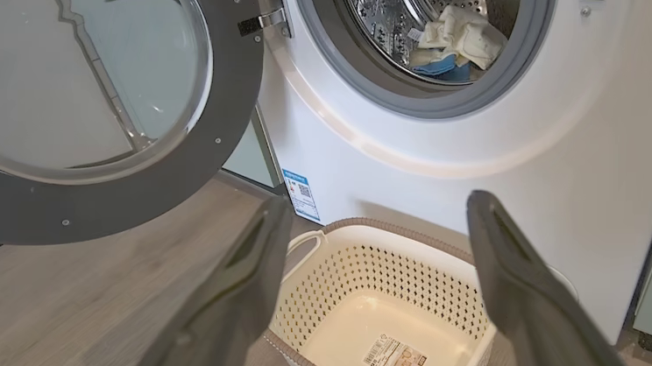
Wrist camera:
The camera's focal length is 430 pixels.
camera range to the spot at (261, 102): 29.4 in
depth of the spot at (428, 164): 22.7 in
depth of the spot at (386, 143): 24.1 in
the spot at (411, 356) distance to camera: 24.8 in
